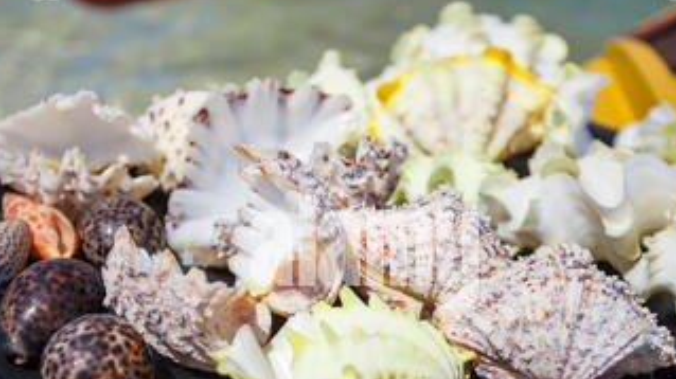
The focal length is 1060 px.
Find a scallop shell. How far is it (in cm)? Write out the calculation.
Pixel: (348, 358)
Endpoints: (215, 358), (471, 356)
Apparent span = sqrt((471 - 215)^2 + (358 - 356)^2) = 256 px
True span: about 10.2 cm
Depth = focal length * true span / apparent span = 1060 * 10.2 / 256 = 42.2 cm
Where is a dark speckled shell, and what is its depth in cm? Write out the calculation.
Pixel: (96, 367)
Endpoints: (41, 377), (149, 356)
Apparent span = sqrt((149 - 41)^2 + (377 - 356)^2) = 110 px
True span: about 4.5 cm
Depth = focal length * true span / apparent span = 1060 * 4.5 / 110 = 43.4 cm
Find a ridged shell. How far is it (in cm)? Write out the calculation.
Pixel: (554, 329)
Endpoints: (435, 312), (674, 348)
Apparent span = sqrt((674 - 435)^2 + (348 - 312)^2) = 242 px
True span: about 9.9 cm
Depth = focal length * true span / apparent span = 1060 * 9.9 / 242 = 43.4 cm
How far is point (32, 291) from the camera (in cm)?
46.5
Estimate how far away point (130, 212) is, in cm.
53.3
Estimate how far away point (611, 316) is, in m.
0.430
